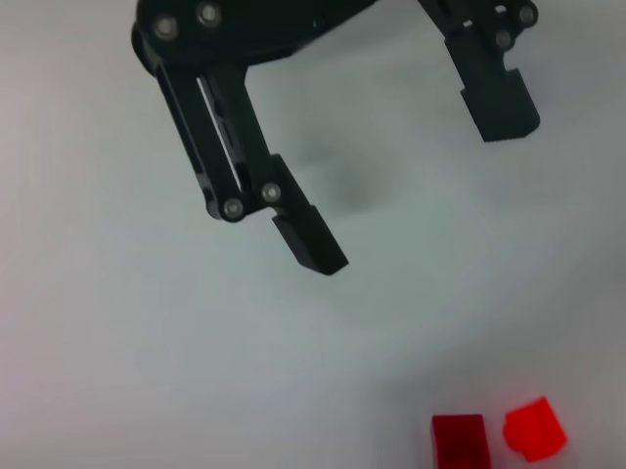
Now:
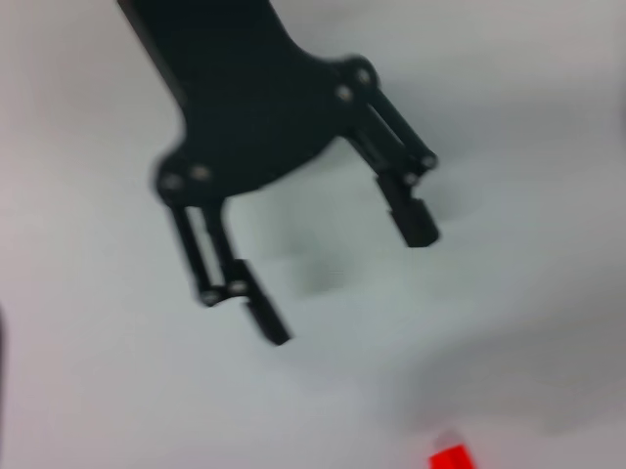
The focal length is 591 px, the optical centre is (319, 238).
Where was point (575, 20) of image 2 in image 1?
out of view
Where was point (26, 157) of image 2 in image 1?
out of view
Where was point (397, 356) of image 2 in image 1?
[460, 286]
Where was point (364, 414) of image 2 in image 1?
[419, 359]
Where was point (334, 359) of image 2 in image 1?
[378, 289]
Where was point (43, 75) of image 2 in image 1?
out of view
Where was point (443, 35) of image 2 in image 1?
out of view
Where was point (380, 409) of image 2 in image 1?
[440, 353]
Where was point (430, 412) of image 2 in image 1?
[505, 358]
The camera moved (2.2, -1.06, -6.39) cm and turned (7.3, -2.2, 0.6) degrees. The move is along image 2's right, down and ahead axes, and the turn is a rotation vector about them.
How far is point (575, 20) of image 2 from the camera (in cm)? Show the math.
Same point in image 1: out of view, so can't triangulate
Estimated depth ≈ 33.6 cm
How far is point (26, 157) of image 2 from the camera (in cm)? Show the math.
Same point in image 1: out of view, so can't triangulate
Estimated depth ≈ 33.9 cm
